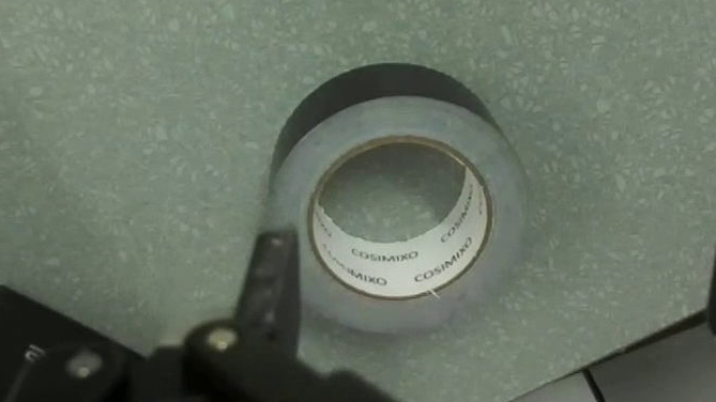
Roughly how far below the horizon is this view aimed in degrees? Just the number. 64
